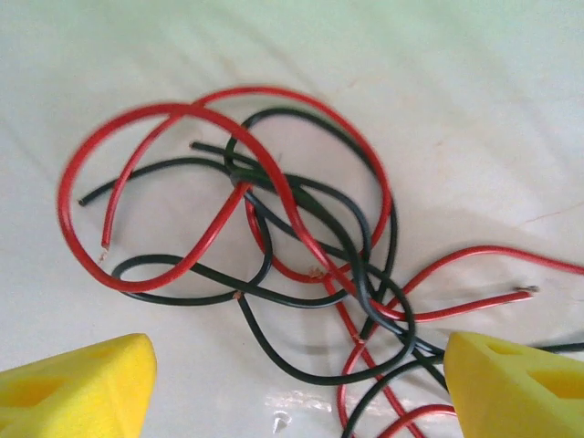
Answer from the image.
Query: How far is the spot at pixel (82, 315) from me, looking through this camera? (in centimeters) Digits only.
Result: 15.4
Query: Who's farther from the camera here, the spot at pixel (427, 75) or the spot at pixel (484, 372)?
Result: spot at pixel (427, 75)
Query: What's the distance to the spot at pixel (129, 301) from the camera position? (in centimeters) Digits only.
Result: 15.2
